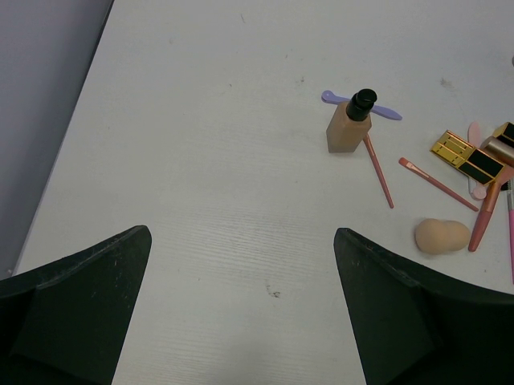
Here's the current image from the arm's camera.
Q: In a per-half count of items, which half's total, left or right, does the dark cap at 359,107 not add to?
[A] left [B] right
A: A
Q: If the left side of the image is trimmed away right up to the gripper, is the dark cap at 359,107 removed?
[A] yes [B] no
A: B
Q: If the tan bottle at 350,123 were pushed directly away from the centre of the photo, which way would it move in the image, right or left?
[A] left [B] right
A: B
